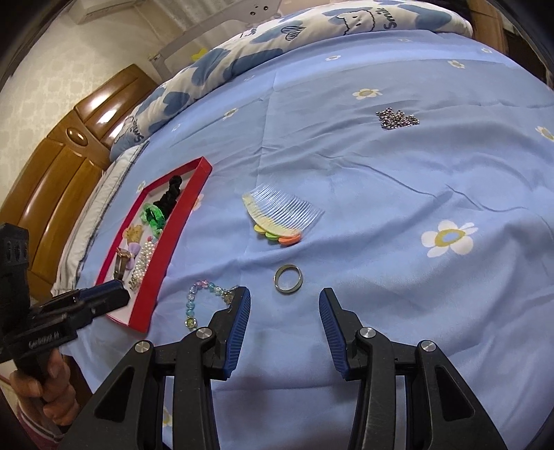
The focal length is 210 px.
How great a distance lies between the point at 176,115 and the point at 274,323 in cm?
104.0

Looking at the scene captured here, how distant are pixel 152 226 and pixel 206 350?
0.951 feet

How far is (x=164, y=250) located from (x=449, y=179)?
327 mm

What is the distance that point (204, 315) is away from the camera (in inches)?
7.22

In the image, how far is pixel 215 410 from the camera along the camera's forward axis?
0.120 metres

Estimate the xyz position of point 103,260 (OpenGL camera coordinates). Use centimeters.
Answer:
(-44.9, -5.8, -39.4)

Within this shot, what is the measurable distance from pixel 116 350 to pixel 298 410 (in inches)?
10.72

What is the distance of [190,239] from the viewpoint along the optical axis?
25.7 cm

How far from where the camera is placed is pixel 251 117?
1.266 feet

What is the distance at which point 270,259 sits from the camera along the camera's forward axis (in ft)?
0.599

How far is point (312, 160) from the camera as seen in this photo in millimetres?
239

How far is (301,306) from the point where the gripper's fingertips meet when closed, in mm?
29

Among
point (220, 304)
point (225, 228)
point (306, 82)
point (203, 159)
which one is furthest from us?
point (306, 82)

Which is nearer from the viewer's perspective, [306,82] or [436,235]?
[436,235]

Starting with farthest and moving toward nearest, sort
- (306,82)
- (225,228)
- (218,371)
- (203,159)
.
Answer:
(306,82) > (203,159) > (225,228) > (218,371)

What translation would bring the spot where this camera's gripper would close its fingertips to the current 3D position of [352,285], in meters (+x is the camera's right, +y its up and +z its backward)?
(0.048, 0.003, -0.012)

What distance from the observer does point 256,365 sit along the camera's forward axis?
0.133 meters

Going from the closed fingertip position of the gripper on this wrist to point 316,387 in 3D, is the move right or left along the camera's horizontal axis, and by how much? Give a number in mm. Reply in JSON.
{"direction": "right", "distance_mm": 21}

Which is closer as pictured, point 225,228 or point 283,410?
point 283,410

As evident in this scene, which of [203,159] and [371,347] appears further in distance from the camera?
[203,159]

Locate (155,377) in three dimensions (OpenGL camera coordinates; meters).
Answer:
(-0.048, -0.053, -0.058)

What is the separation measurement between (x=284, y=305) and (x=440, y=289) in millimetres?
113

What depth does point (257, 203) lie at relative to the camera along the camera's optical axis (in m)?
0.220

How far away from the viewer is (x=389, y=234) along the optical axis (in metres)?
0.148

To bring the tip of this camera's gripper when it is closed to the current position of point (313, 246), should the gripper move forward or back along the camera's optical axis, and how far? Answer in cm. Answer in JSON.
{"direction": "forward", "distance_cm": 4.1}

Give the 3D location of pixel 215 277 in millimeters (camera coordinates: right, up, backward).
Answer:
(-64, -39, -199)

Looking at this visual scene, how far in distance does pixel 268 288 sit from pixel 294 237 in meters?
0.048
